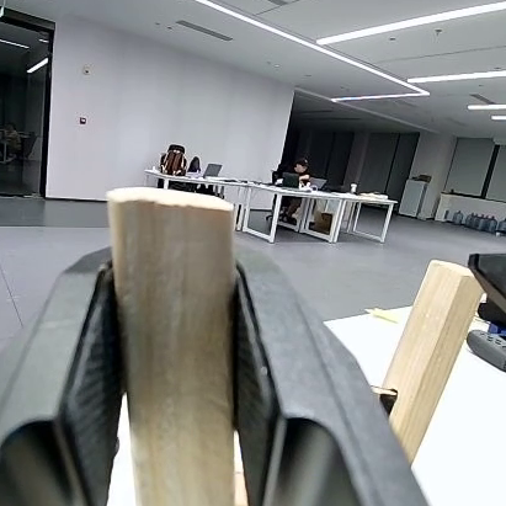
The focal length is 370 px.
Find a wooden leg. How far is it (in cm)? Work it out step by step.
Position in the image: (171, 236)
Edges: (125, 359), (232, 354)
Size in pixels = sqrt((232 - 125)^2 + (359 - 354)^2) = 107 px
True size ≈ 2.2 cm
Depth = focal length * true size / size in pixels = 370 * 2.2 / 107 = 7.6 cm
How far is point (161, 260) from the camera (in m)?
0.073
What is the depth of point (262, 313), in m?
0.067
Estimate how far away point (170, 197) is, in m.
0.072
